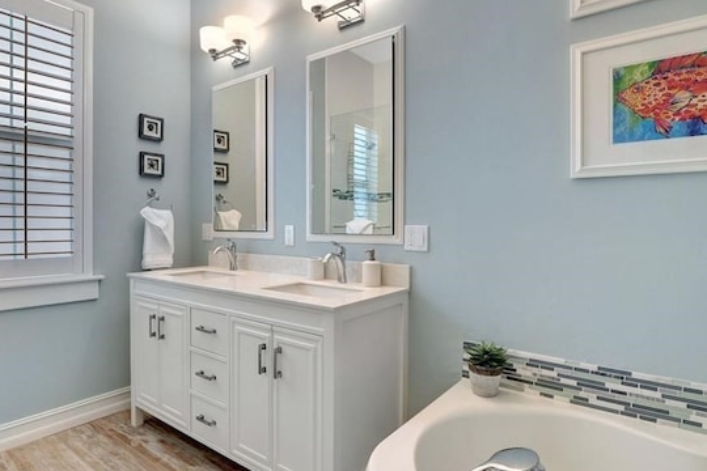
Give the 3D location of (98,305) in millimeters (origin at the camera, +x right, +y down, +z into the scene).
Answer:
(-1630, 446, 2550)

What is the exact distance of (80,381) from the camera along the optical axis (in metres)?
2.48

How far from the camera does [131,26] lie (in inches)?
105

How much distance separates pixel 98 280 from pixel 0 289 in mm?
492

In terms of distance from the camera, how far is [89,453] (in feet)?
7.07

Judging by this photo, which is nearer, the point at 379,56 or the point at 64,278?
the point at 379,56

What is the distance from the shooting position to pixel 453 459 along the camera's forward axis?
147 centimetres

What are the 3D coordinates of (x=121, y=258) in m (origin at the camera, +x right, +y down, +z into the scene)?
(-1.55, 0.15, 2.65)

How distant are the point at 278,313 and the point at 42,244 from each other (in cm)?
156

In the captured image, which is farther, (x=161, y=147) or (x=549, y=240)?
(x=161, y=147)

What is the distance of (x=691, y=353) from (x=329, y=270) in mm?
1517

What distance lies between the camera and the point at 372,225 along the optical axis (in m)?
2.06

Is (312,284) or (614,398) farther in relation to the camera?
(312,284)

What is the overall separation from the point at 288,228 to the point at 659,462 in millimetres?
1910

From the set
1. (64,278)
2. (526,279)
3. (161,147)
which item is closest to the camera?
(526,279)

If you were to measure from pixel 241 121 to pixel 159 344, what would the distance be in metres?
1.49

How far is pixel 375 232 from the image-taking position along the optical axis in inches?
80.7

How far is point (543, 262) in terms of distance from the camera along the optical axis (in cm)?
160

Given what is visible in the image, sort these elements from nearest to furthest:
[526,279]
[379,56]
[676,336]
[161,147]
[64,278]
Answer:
[676,336] → [526,279] → [379,56] → [64,278] → [161,147]

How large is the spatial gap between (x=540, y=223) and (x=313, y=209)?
1.19m

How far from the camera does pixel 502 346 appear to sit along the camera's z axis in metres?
1.70

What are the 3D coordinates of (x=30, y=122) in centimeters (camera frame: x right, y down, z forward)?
(-179, -63, 218)

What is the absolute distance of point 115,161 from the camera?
8.51 ft
